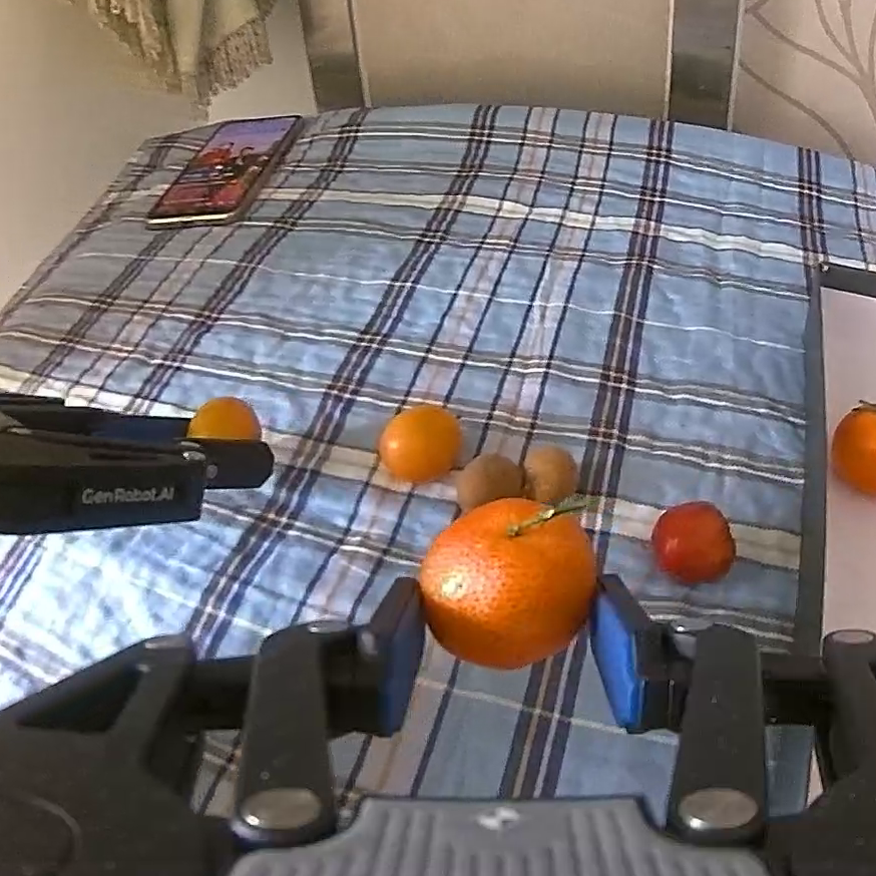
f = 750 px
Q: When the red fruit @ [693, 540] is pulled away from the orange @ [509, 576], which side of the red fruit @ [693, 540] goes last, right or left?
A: left
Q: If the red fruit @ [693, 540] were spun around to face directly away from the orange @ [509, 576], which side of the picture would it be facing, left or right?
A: right
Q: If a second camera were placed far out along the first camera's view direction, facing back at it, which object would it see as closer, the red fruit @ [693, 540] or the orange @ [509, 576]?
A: the red fruit
